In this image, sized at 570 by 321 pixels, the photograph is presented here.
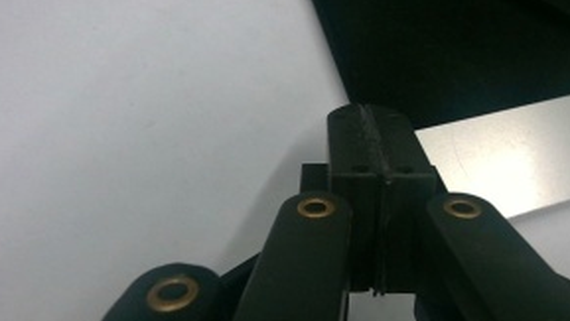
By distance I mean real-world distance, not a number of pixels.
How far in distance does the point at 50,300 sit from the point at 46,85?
56 millimetres

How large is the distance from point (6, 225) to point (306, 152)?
7.0 cm

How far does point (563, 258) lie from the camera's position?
10.1 centimetres

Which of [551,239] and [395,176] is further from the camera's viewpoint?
[551,239]

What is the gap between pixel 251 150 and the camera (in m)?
0.113

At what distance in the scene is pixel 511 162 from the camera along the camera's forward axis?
100 mm

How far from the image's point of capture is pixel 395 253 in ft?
0.260

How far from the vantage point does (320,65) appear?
0.124 metres

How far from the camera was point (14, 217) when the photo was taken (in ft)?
0.343

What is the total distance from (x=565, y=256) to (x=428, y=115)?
0.167ft

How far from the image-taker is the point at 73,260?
0.330ft

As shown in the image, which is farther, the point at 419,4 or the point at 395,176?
the point at 419,4

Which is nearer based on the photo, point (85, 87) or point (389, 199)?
point (389, 199)

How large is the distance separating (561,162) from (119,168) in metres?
0.114

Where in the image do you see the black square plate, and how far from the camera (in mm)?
(472,14), 127 mm

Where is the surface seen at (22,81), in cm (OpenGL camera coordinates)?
(-6.8, 2.1, -12.0)

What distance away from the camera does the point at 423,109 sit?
10.7 centimetres

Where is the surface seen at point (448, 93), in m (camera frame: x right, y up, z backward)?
(0.043, 0.018, -0.109)
